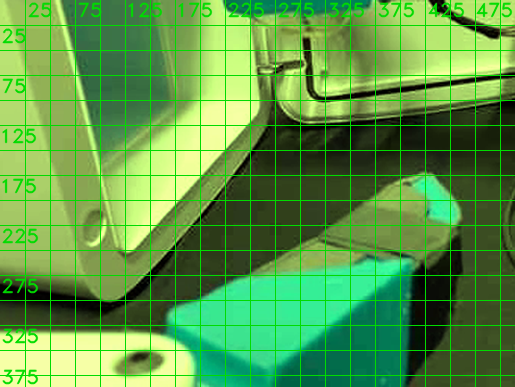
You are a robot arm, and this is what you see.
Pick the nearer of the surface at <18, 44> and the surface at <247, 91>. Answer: surface at <18, 44>
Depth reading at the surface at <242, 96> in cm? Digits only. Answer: 40.5
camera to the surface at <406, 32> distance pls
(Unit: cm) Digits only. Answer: 42.5
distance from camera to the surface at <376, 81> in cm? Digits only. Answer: 43.3
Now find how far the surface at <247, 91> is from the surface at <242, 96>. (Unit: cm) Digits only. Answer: 0.4
